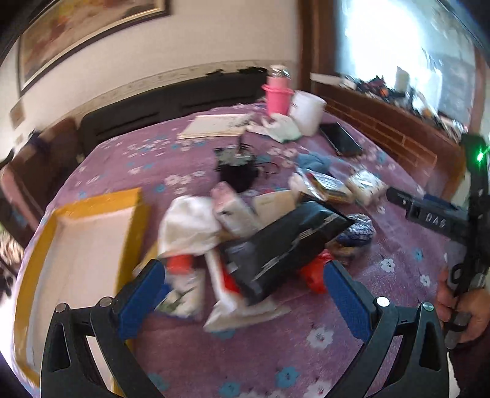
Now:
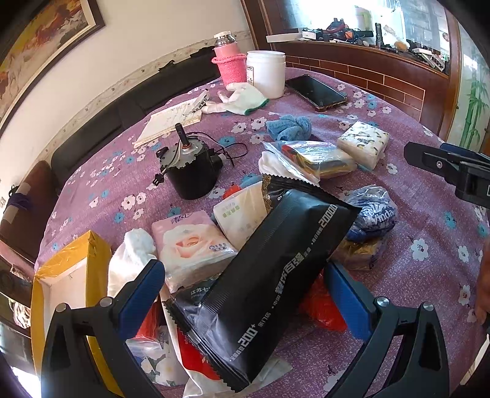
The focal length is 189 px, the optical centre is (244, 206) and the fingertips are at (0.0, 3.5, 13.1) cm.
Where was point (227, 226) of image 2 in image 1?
[262, 210]
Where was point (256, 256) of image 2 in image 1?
[282, 225]
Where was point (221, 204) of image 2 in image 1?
[261, 196]
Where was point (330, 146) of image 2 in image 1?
[339, 182]
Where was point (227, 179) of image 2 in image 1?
[260, 186]
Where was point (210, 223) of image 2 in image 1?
[249, 207]
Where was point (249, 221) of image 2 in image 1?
[278, 211]
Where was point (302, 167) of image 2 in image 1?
[317, 188]
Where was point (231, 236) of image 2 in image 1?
[264, 217]
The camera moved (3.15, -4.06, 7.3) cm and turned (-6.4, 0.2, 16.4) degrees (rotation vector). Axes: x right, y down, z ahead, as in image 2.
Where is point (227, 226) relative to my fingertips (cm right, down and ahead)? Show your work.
Same point in image 1: (262, 210)
Lens distortion: small
Without the rotation = (262, 210) rotated by (6.4, -0.2, -16.4) degrees = (259, 184)
Disparity in y = 184 − 226 = -42 px
Pixels from centre = 184 − 206 = -22 px
Depth = (focal length × move down − pixels from centre × move ahead) ÷ disparity = (189 × (-4.06) − (-22) × 7.3) ÷ (-42) = (-767.34 − (-160.6)) ÷ (-42) = -606.74 ÷ (-42) = 14.4 cm
Right of the camera = (x − centre x) × depth ÷ focal length = (227 − 244) × 14.4 ÷ 189 = -1.3 cm
Down from the camera = (y − centre y) × depth ÷ focal length = (226 − 206) × 14.4 ÷ 189 = 1.5 cm
Offset = (right, down, depth) − fingertips = (-1.3, 1.5, 14.4) − (0.0, 3.5, 13.1) = (-1.3, -2.0, 1.3) cm
Between the fingers? no
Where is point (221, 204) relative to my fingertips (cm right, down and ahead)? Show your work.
Same point in image 1: (261, 196)
Lens distortion: small
Without the rotation = (261, 196) rotated by (6.4, -0.2, -16.4) degrees = (254, 171)
Disparity in x = 254 − 221 = 33 px
Pixels from centre = 254 − 244 = 10 px
Depth = (focal length × move right − pixels from centre × move ahead) ÷ disparity = (189 × 3.15 − 10 × 7.3) ÷ 33 = (595.35 − 73) ÷ 33 = 522.35 ÷ 33 = 15.8 cm
Right of the camera = (x − centre x) × depth ÷ focal length = (221 − 244) × 15.8 ÷ 189 = -1.9 cm
Down from the camera = (y − centre y) × depth ÷ focal length = (204 − 206) × 15.8 ÷ 189 = -0.2 cm
Offset = (right, down, depth) − fingertips = (-1.9, -0.2, 15.8) − (0.0, 3.5, 13.1) = (-1.9, -3.7, 2.7) cm
Between the fingers? no
